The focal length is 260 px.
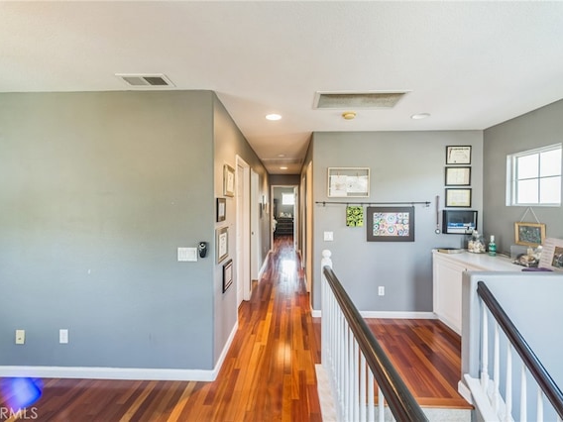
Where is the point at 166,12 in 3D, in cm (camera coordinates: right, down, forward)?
(-57, -99, 128)

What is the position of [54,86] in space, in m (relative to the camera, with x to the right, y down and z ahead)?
(-1.85, -1.02, 2.09)

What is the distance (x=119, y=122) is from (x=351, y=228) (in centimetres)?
277

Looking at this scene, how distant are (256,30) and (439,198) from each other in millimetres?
3002

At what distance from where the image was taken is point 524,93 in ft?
7.24

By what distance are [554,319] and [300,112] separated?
2.66m

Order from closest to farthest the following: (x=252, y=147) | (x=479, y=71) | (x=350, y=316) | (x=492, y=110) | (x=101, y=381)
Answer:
(x=350, y=316), (x=479, y=71), (x=101, y=381), (x=492, y=110), (x=252, y=147)

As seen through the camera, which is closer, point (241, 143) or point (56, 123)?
point (56, 123)

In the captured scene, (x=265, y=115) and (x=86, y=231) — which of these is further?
(x=265, y=115)

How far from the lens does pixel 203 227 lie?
2.18 m

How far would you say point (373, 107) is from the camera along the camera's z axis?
248 centimetres

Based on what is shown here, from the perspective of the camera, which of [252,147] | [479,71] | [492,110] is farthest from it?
[252,147]

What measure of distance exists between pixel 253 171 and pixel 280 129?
130 cm

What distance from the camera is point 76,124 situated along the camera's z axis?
2.20 m

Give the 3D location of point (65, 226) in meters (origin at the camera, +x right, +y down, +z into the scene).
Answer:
(-1.85, 0.13, 2.21)

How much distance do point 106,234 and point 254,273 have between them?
299cm

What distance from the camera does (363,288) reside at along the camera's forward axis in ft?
11.0

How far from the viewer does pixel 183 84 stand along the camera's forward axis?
2053 millimetres

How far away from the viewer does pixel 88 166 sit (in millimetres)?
2200

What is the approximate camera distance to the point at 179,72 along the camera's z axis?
1864mm

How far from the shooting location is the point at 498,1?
1.21 meters

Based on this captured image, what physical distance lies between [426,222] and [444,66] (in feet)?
6.80

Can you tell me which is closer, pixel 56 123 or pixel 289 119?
pixel 56 123
